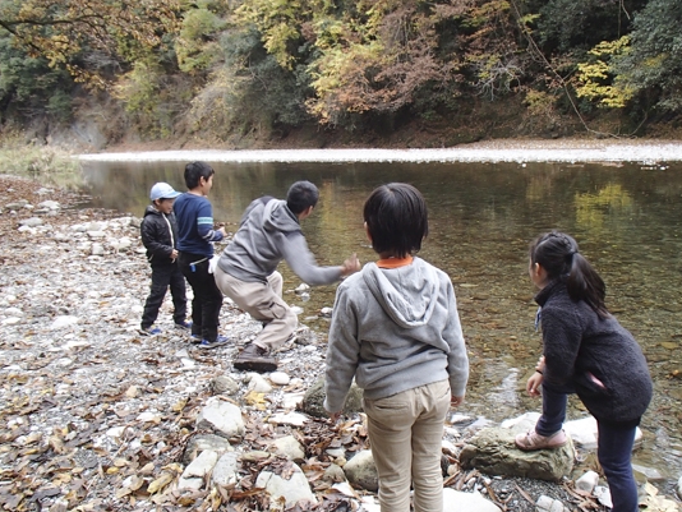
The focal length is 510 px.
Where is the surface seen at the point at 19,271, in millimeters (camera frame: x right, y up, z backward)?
(-4167, -203, -6757)

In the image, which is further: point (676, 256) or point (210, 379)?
point (676, 256)

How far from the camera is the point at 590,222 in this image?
8234 millimetres

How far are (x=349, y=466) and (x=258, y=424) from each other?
694 mm

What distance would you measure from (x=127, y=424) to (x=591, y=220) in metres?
7.82

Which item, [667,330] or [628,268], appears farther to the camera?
[628,268]

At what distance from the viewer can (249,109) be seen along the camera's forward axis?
3337 cm

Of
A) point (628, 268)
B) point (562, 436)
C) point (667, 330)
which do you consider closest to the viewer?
point (562, 436)

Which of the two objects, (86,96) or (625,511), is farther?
(86,96)

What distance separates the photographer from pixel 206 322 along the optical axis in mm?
4218

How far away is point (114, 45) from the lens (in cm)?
1201

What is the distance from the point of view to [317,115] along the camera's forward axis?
2845 cm

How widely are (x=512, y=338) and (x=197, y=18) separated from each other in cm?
3663

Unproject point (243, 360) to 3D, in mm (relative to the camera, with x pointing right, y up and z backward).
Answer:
(-712, -766, -3744)

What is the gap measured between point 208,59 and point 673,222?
111 ft

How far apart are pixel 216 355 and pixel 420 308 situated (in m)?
2.71

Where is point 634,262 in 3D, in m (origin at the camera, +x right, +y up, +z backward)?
(3.59, -0.08, -6.19)

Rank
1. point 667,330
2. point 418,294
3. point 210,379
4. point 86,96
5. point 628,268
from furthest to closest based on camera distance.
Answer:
point 86,96 > point 628,268 > point 667,330 > point 210,379 > point 418,294

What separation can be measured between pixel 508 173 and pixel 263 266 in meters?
12.4

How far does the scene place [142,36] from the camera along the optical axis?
1133 centimetres

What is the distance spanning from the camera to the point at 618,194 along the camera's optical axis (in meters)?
10.4

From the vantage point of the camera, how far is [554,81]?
2133cm

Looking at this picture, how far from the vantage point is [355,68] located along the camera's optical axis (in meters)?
23.6
